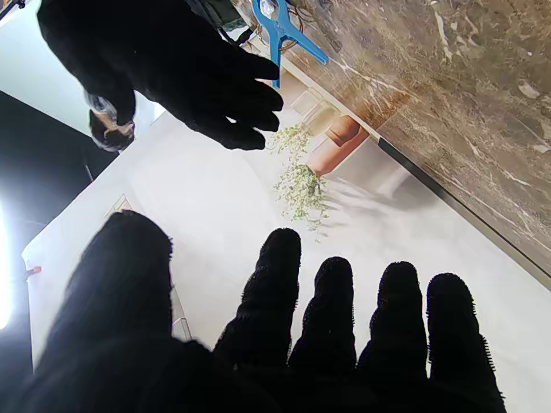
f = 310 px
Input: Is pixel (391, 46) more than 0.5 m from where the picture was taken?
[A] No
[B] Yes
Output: [A] No
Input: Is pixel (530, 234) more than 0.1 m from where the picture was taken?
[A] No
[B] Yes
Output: [B] Yes
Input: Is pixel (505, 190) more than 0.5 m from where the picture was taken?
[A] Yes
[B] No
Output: [B] No
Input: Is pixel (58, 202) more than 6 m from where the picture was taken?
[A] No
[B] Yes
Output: [A] No
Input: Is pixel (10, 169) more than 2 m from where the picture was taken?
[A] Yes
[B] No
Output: [A] Yes
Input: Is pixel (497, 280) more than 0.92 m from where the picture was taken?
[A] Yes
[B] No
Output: [B] No
